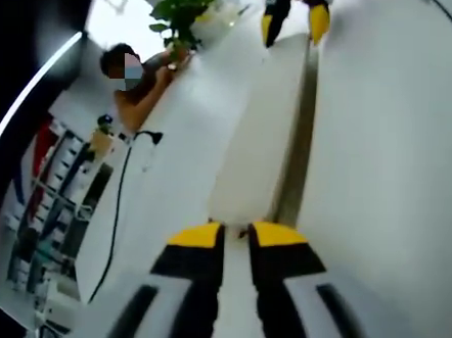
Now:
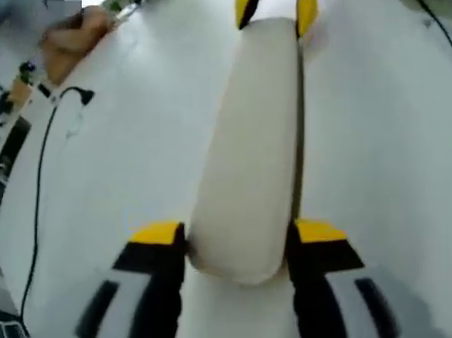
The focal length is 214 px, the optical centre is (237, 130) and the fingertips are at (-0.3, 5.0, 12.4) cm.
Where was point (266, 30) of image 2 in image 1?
[287, 45]
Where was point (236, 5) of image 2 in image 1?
[262, 31]
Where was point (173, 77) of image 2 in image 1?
[226, 107]
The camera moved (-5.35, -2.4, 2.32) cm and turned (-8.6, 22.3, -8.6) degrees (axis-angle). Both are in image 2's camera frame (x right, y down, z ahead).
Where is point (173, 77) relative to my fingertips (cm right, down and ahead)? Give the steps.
Match in image 1: (226, 107)
Lens distortion: too large to triangulate
Estimated depth ≈ 27.7 cm
Right of the camera ≈ -8.8 cm
Down from the camera ≈ -7.3 cm
Offset = (right, down, depth) - fingertips = (-8.8, -7.3, 27.7) - (-0.3, 5.0, 12.4) = (-8.5, -12.3, 15.3) cm
Between the fingers? no
